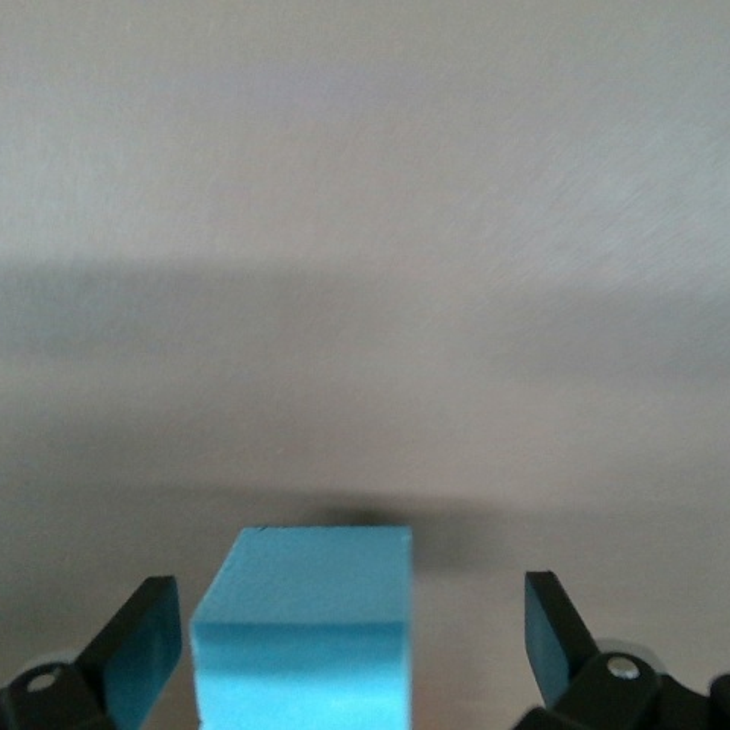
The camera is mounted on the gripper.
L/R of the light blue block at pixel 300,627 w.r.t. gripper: Left.
